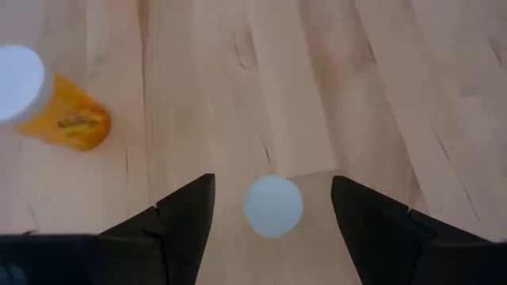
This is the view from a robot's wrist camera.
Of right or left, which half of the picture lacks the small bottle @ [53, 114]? Right
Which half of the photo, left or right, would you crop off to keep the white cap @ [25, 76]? Right
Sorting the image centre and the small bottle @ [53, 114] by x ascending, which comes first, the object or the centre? The object
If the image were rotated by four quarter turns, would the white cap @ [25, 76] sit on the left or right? Left
